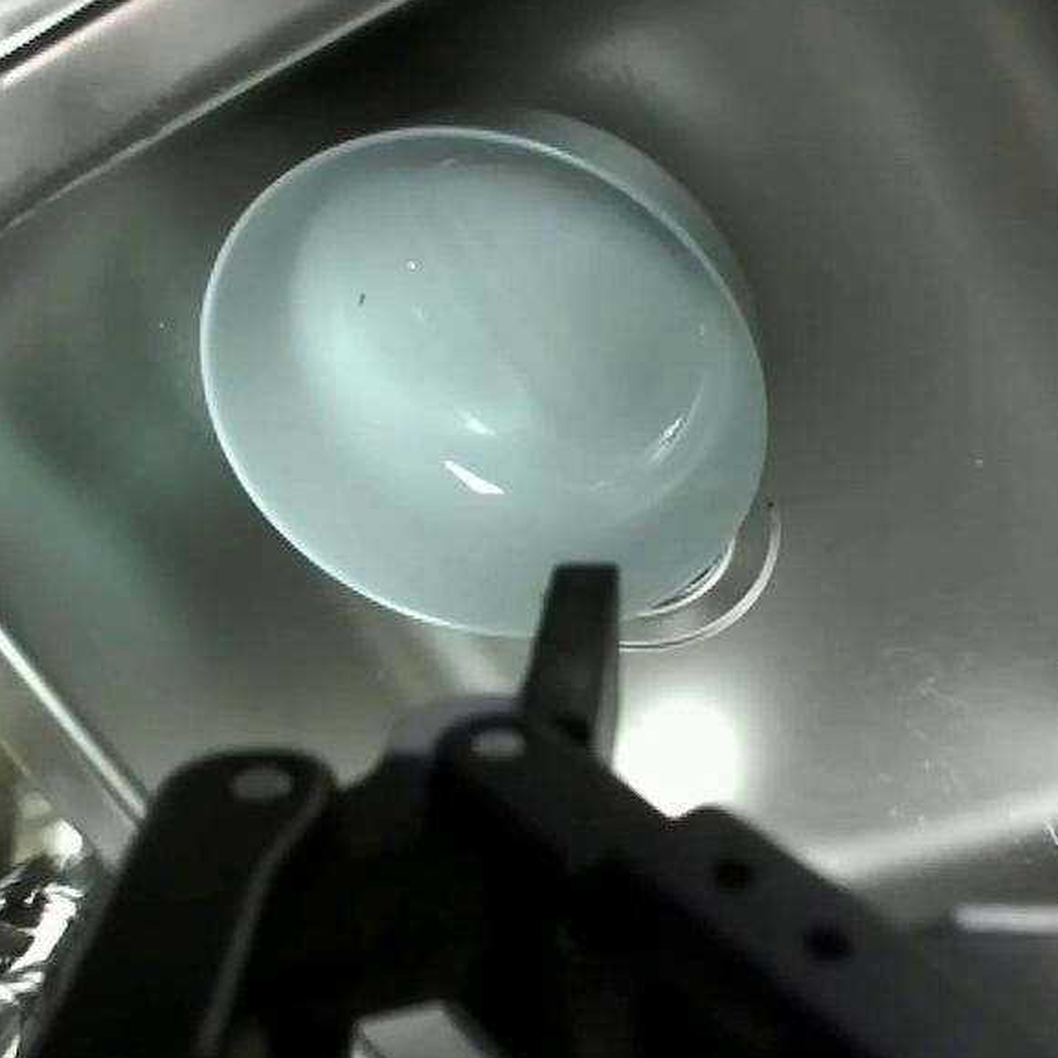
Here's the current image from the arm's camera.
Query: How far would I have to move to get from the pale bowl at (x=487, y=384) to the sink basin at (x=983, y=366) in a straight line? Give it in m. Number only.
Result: 0.173
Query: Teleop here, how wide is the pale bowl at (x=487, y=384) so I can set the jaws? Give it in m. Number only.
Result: 0.181
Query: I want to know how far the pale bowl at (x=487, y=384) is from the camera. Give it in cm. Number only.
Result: 47.7
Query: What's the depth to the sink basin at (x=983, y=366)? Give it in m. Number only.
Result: 0.459
